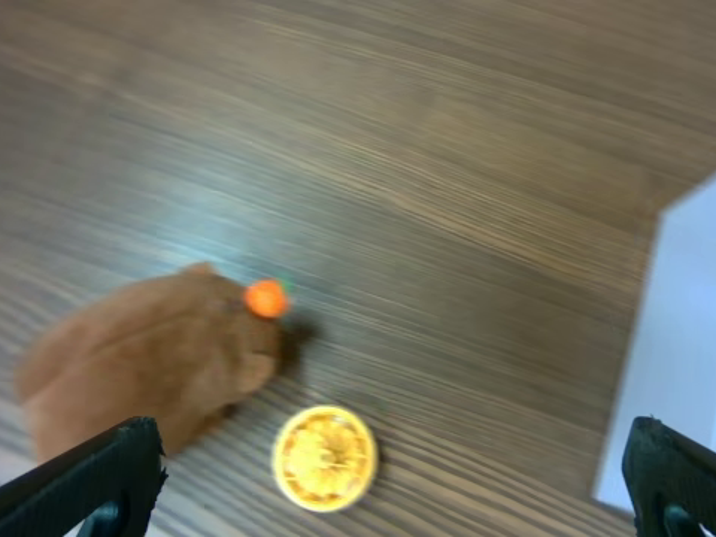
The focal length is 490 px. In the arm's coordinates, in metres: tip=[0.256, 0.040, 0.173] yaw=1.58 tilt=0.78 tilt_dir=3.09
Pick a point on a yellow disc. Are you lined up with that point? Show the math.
Yellow disc: pixel (324, 449)
Going straight down, the gripper lands at: (373, 435)
Gap right in the image ~ -0.025 m
Gap up in the image ~ -0.008 m
Image right, in the arm's axes = (cos(yaw), sin(yaw)) = (cos(1.58), sin(1.58)) = (-0.009, 1.000)
Image up, in the arm's axes = (-sin(yaw), cos(yaw)) = (-1.000, -0.009)
Move = gap right * image right + gap up * image up = -0.025 * (-0.009, 1.000) + (-0.008) * (-1.000, -0.009) = (0.008, -0.025) m
New position = tip + move = (0.256, 0.040) + (0.008, -0.025) = (0.264, 0.015) m
Length of the move = sqrt(0.008**2 + (-0.025)**2) = 0.026 m
Lined up (within 0.02 m)? 0.026 >= 0.02, so no
